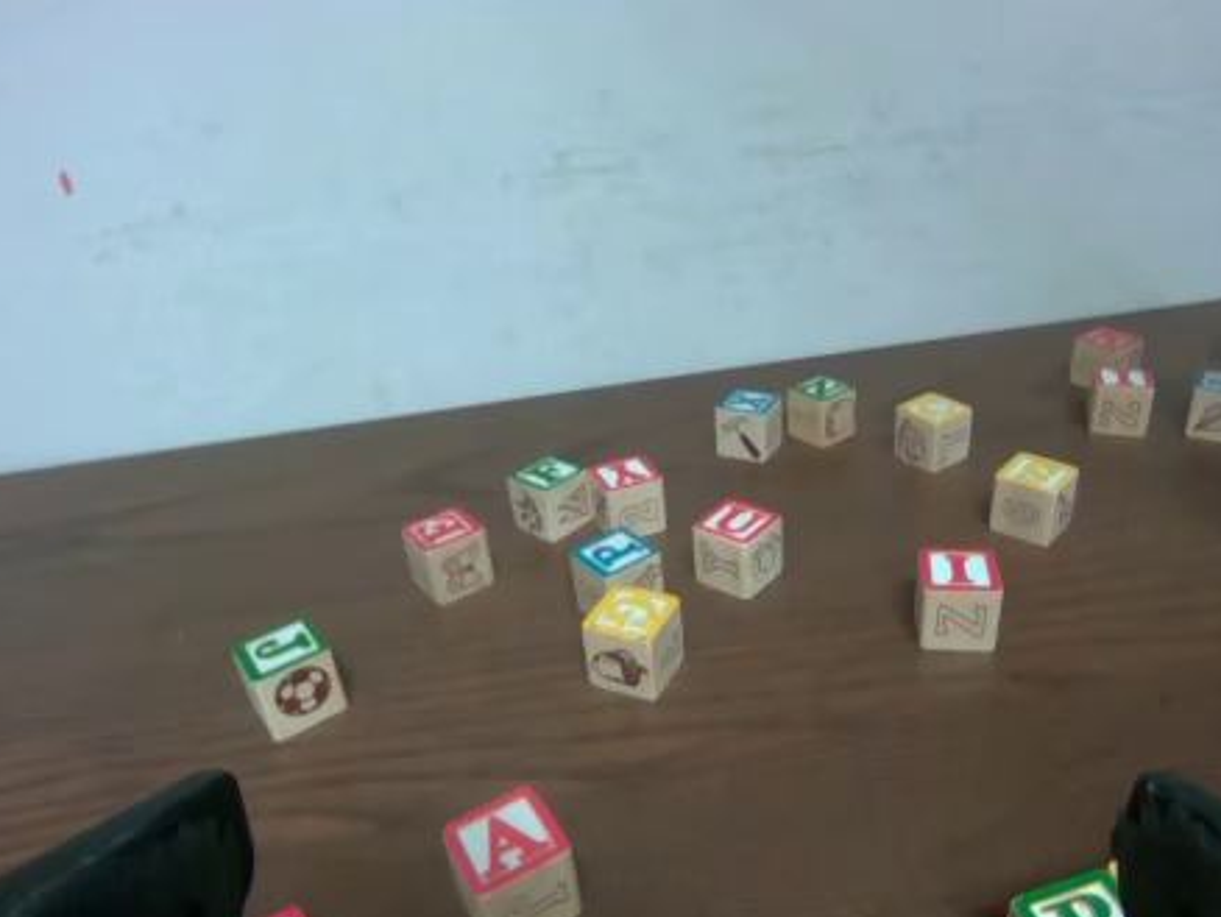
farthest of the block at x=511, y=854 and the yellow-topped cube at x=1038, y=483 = the yellow-topped cube
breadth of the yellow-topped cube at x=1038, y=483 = 3.5 cm
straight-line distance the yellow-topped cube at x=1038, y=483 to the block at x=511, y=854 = 28.8 cm
